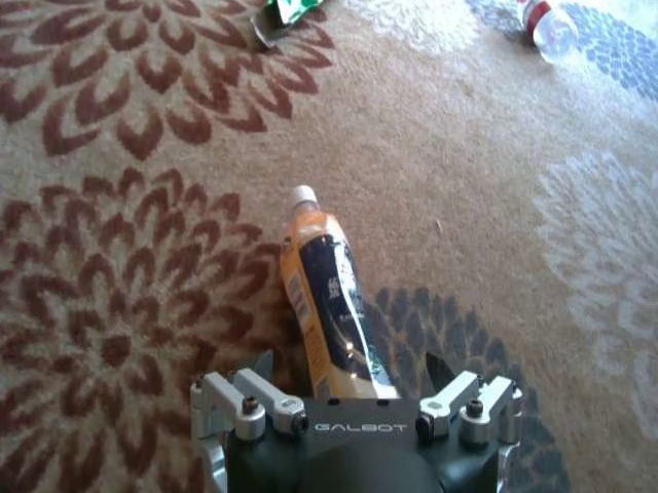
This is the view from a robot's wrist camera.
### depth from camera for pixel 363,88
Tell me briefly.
Seen from the camera, pixel 363,88 lies at a depth of 0.490 metres.

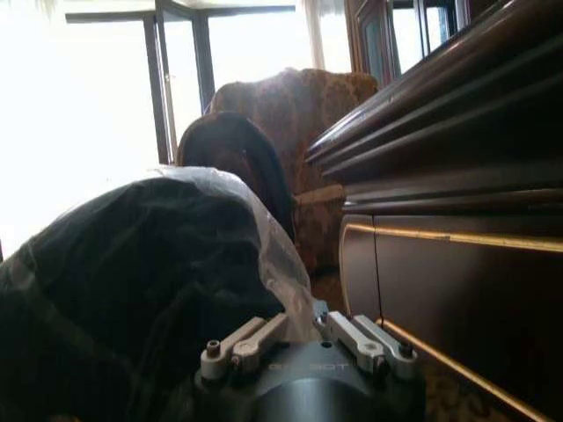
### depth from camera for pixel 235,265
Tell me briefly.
Seen from the camera, pixel 235,265 lies at a depth of 0.219 metres.

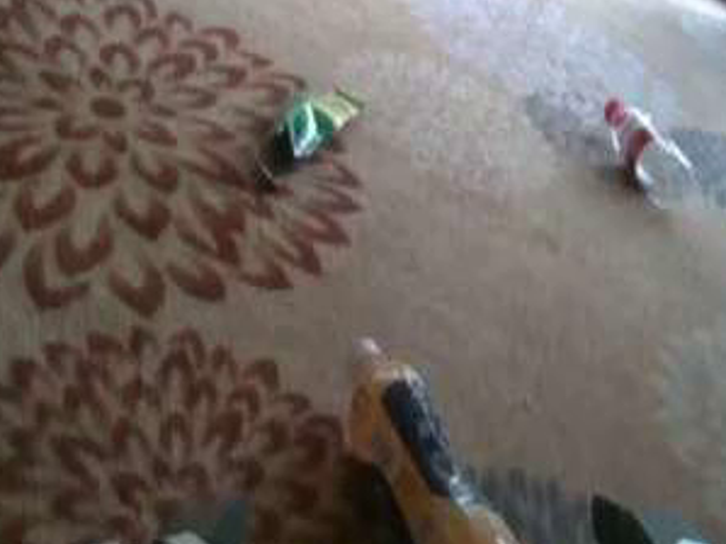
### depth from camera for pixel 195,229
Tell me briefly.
Seen from the camera, pixel 195,229 lies at a depth of 0.729 metres.

